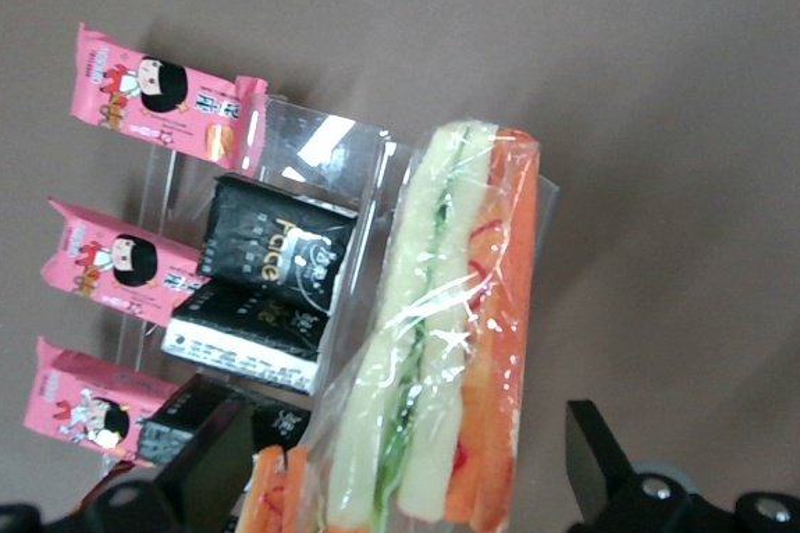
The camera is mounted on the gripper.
Along its own axes, the gripper should go toward the sandwich at (448, 320) by 0.4 in right and 0.9 in up.
Along the tool axis, the sandwich at (448, 320) sits beyond the tool tip by 0.5 in.
